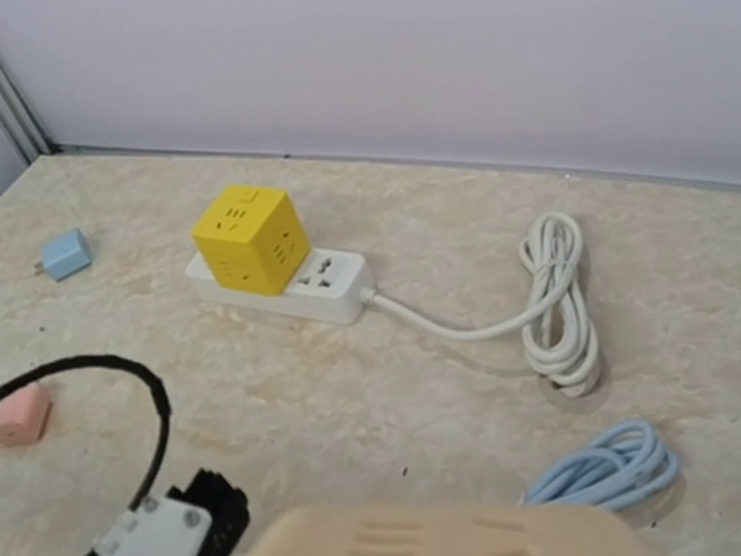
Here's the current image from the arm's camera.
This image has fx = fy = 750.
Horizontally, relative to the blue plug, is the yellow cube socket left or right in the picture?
right
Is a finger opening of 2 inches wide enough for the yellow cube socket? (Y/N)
N
